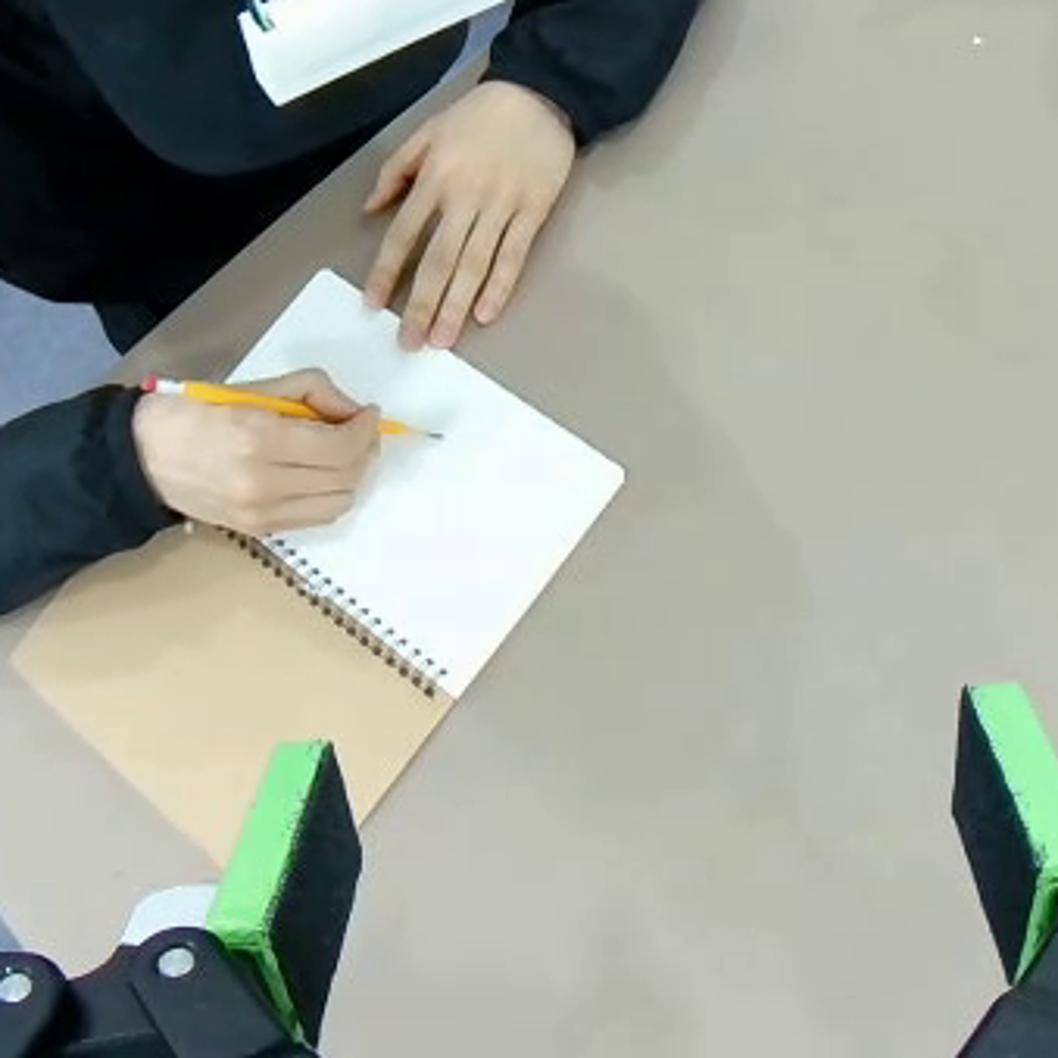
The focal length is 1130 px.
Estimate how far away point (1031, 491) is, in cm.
54.6
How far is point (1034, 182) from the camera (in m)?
0.607
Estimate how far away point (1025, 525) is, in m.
0.539
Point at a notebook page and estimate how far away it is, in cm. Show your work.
Position in the image: (463, 525)
Endpoints: (319, 569), (473, 369)
Span in pixels = √((473 − 319)² + (569 − 369)²) = 252 px
Physical span ≈ 13.2 cm
Depth = focal length × physical span / span in pixels = 1130 × 13.2 / 252 = 59.2 cm
